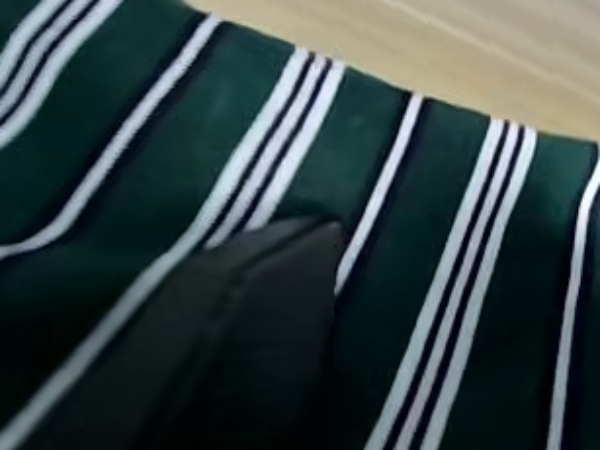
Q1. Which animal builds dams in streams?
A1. Beavers build dams in streams.

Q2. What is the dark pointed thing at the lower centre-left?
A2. It looks like the tip of a gripper finger.

Q3. Determine whether the point at (294, 161) is positioned at a distance of less than 6.3 centimetres from the camera.
A3. no

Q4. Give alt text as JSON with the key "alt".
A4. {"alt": "Close-up of green fabric with white and dark stripes on a pale surface, with a dark pointed gripper tip in front"}

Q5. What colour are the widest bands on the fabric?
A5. Dark green

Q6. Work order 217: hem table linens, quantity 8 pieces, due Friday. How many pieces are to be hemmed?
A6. 8 pieces

Q7. I'd like the distance from the camera to the striped cloth at (96, 190). Use centimetres.
A7. about 12.1 centimetres

